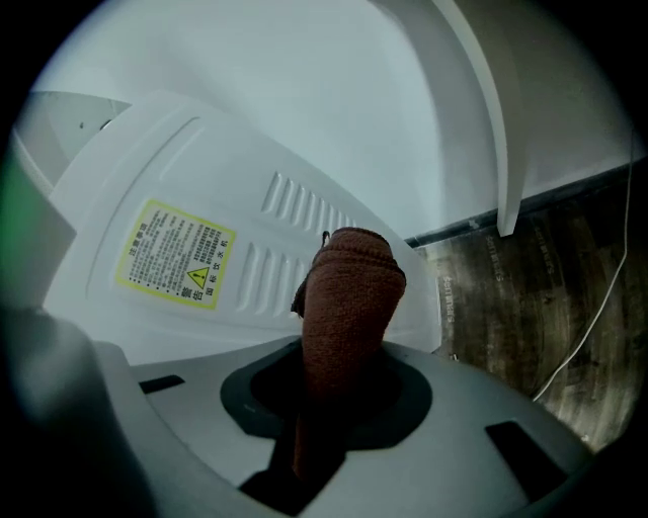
How far back from the lens is the point at [366, 179]?
Answer:
37.0cm
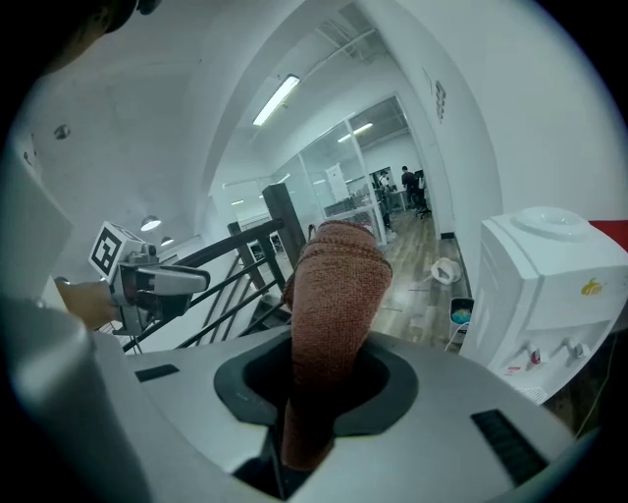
How far back from the lens is the point at [228, 191]?
Answer:
309.6cm
